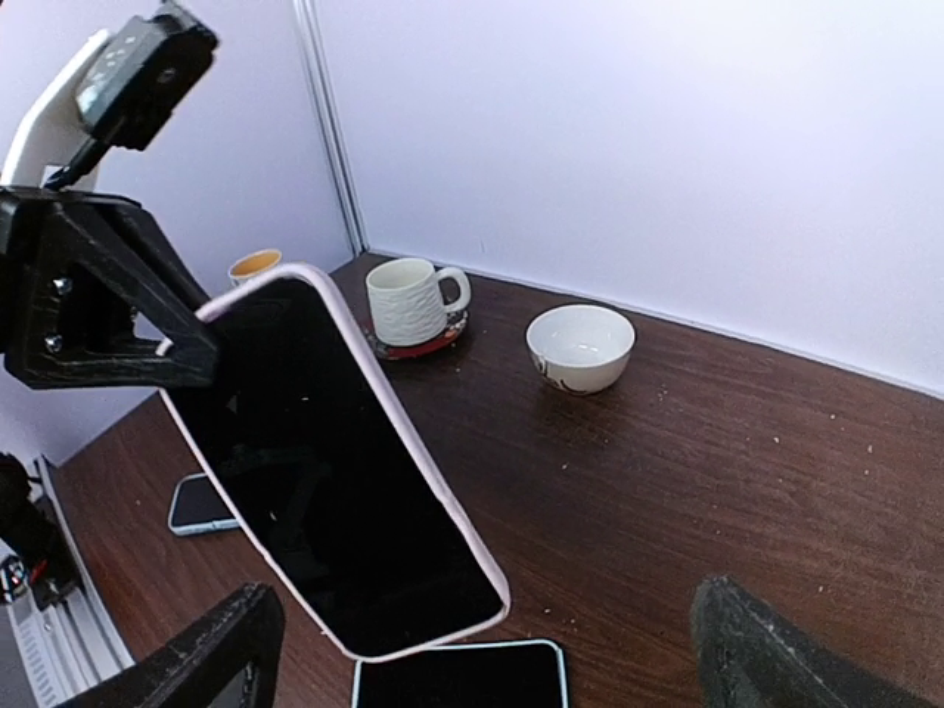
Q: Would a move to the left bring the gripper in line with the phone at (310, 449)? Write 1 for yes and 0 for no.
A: 1
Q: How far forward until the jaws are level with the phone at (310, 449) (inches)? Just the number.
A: 2.8
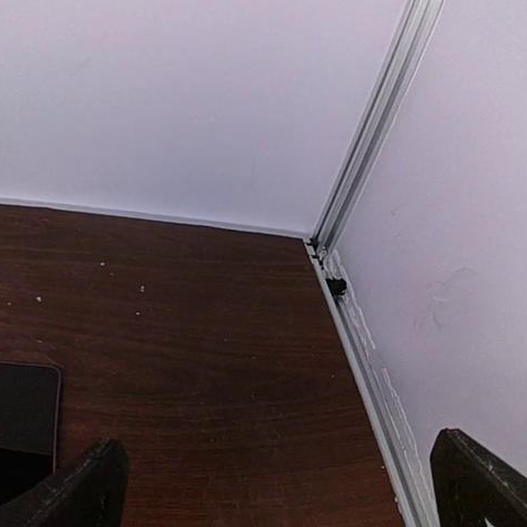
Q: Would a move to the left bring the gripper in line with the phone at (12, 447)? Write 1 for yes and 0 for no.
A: 1
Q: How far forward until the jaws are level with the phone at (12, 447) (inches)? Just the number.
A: 2.8
